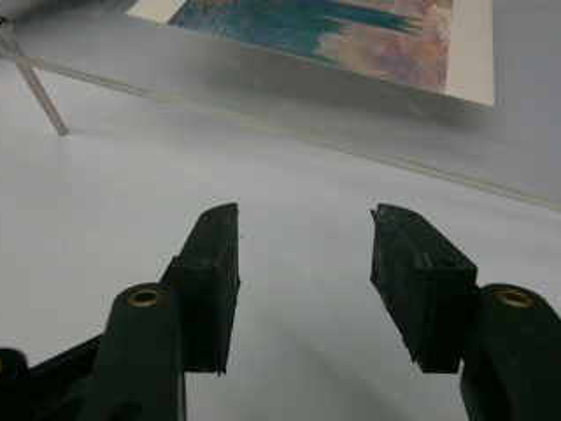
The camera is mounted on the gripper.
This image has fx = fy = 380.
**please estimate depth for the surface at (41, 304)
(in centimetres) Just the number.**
15.9

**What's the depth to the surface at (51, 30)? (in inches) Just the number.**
12.3

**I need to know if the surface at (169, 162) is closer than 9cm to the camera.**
No.

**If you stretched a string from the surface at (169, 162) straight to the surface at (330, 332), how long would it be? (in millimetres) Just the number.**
123

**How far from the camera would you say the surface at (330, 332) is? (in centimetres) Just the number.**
14.4

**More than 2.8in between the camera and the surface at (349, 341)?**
Yes.

